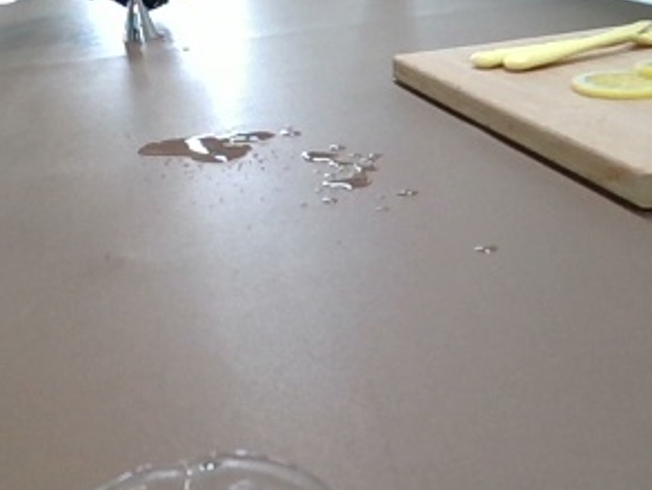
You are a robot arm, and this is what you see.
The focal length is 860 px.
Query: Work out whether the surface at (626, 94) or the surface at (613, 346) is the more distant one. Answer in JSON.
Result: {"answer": "surface at (626, 94)"}
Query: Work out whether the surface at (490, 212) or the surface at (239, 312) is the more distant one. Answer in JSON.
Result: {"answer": "surface at (490, 212)"}
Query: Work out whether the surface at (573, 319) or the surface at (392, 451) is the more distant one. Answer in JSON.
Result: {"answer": "surface at (573, 319)"}
